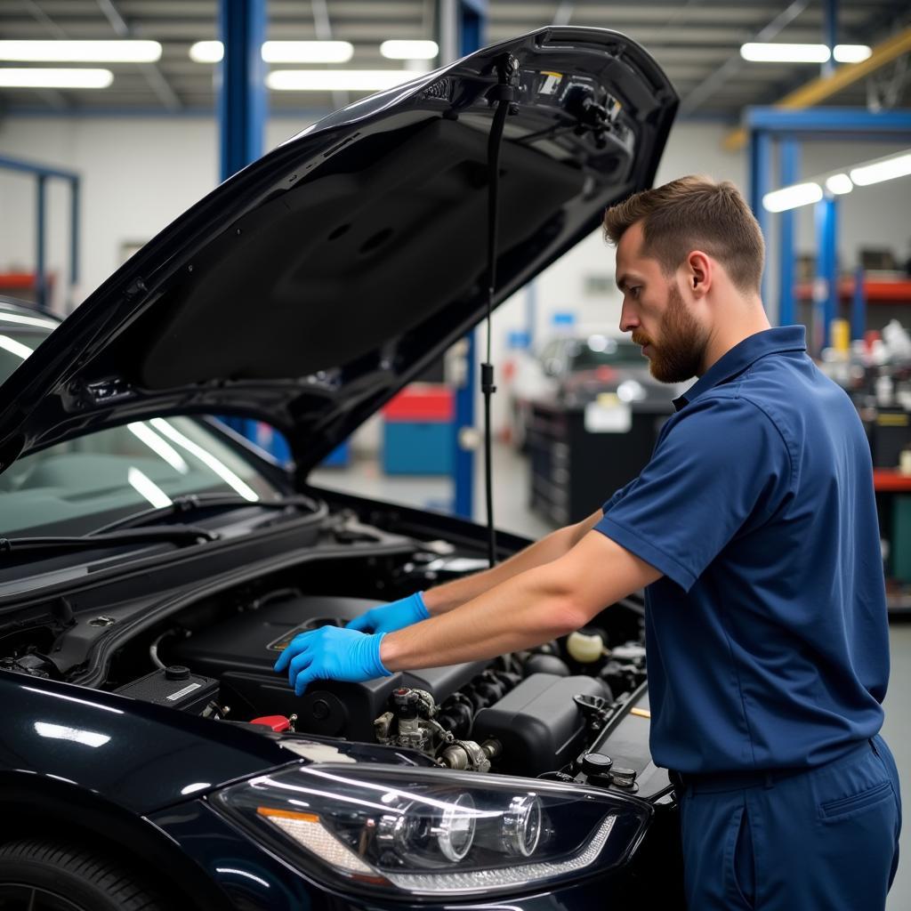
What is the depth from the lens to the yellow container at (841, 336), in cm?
709.4
